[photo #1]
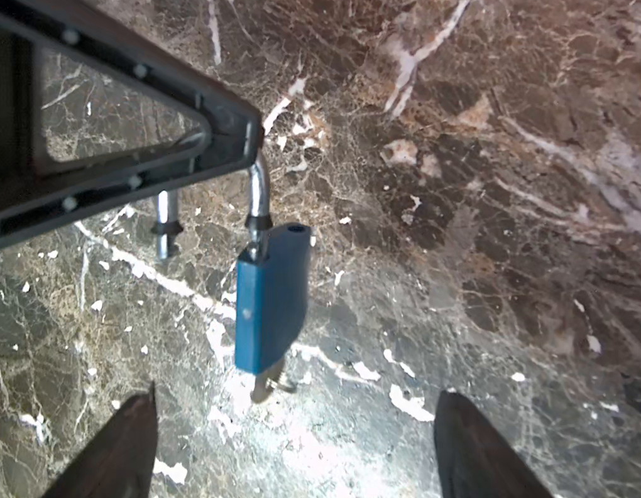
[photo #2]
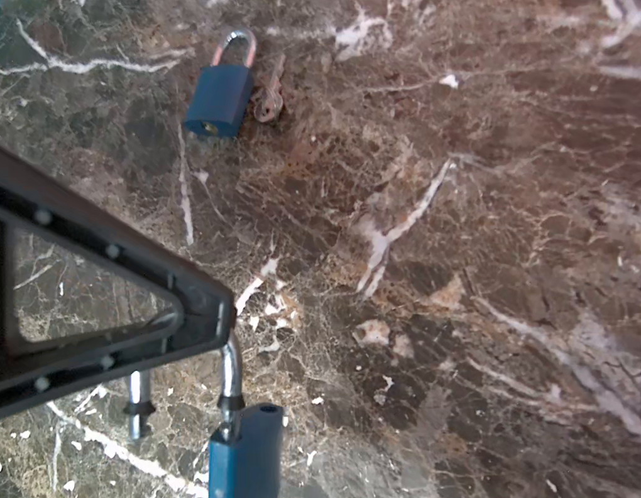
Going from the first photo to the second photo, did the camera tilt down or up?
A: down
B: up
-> B
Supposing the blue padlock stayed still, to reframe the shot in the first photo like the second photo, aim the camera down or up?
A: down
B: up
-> B
